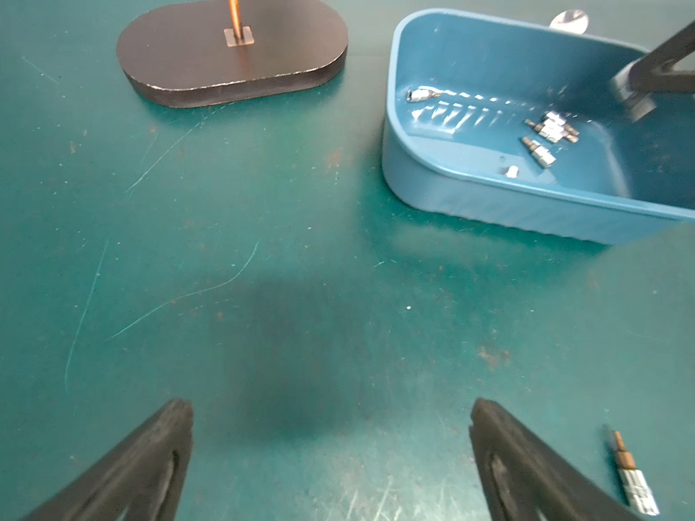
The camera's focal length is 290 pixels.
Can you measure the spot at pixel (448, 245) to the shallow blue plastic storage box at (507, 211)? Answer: 2 inches
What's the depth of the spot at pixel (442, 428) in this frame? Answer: 7 inches
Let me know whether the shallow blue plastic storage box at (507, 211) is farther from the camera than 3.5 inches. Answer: yes
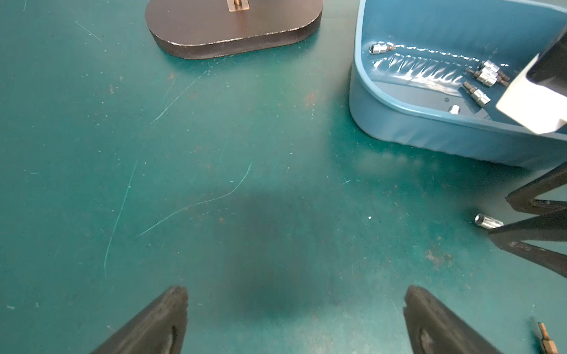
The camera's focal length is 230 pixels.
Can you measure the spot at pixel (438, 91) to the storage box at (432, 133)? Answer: 4 inches
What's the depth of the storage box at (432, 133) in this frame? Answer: 7 inches
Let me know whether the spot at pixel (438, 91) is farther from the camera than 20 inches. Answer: no
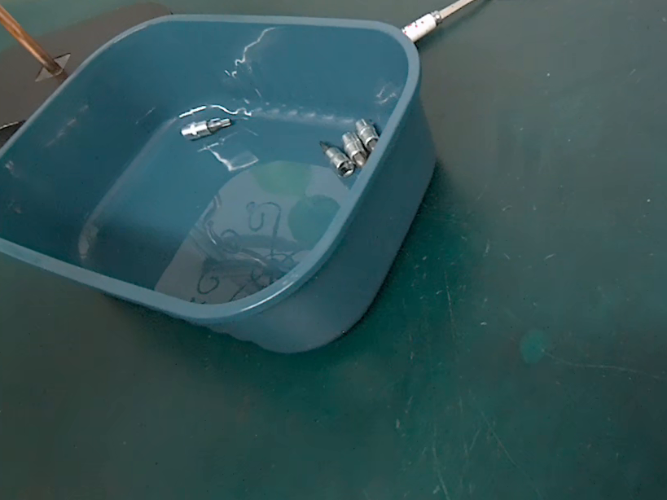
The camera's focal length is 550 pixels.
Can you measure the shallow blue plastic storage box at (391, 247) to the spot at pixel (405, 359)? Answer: 2 inches
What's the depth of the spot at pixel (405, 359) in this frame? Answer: 10 inches
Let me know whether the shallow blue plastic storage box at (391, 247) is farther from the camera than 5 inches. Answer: yes
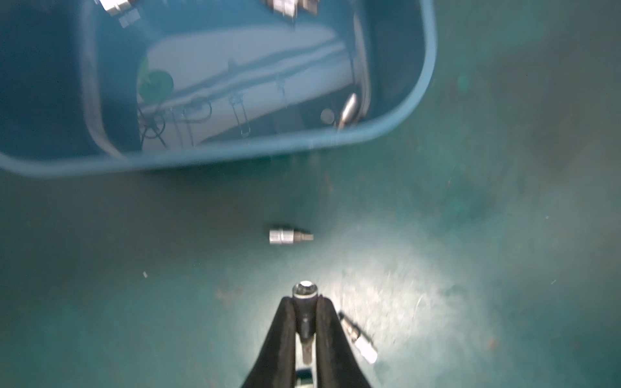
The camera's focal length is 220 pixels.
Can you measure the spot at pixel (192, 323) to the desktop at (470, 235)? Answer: 9 inches
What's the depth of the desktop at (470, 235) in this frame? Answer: 7 inches
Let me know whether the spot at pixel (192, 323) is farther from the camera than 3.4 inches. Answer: yes
